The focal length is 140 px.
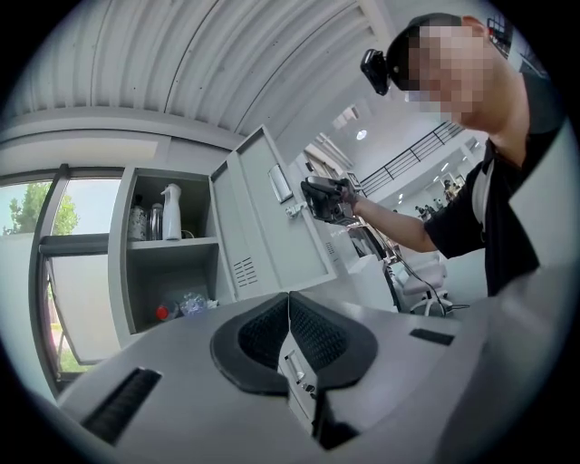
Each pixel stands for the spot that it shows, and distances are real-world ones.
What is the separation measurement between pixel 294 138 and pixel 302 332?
1.76 meters

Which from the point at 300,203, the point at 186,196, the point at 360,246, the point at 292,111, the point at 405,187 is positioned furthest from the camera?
the point at 405,187

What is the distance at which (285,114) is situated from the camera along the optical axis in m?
1.27

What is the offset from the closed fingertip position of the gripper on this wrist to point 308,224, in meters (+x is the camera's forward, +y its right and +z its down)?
(0.139, 0.027, -0.064)

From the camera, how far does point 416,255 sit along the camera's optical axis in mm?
1405

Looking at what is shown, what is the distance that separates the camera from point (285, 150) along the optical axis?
5.082 feet

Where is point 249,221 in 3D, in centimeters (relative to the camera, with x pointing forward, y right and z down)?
(31.3, -9.4, -1.9)

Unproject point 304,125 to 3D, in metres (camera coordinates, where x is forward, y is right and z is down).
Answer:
(1.296, 0.169, -1.156)

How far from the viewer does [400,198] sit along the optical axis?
5.60 meters

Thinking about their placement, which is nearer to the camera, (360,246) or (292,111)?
(292,111)

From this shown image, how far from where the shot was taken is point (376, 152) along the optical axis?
17.388 feet

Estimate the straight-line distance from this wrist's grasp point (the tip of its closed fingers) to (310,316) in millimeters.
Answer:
31

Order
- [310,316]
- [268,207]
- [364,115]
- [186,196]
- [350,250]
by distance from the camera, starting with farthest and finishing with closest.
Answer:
[364,115]
[350,250]
[186,196]
[268,207]
[310,316]

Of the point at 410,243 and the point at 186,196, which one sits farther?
the point at 186,196

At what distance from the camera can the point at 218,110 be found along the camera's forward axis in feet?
3.16

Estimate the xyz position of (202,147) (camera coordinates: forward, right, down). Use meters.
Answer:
(1.069, -0.837, -0.796)

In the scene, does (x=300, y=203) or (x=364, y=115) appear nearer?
(x=300, y=203)

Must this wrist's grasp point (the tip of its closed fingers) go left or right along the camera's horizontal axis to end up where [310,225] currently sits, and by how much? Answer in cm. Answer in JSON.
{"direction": "right", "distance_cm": 3.0}

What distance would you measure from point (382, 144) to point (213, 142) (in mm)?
7009

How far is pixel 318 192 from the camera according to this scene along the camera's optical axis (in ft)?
1.11

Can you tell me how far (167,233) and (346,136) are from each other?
664.0 centimetres

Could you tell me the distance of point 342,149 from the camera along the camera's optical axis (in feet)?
18.11

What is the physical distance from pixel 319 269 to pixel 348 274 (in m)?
0.62

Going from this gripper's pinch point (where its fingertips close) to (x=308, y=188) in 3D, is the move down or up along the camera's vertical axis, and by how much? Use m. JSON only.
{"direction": "up", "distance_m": 0.155}

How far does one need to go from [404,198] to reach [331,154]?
4.25m

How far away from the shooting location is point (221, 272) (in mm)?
421
